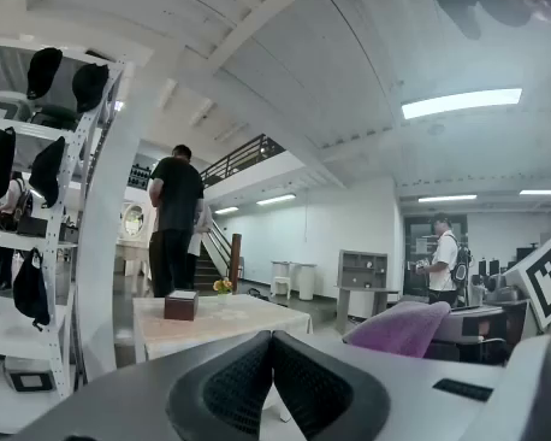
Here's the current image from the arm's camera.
### Give a pixel on any table, and its distance along the optical axis in m.
(215, 327), 0.62 m

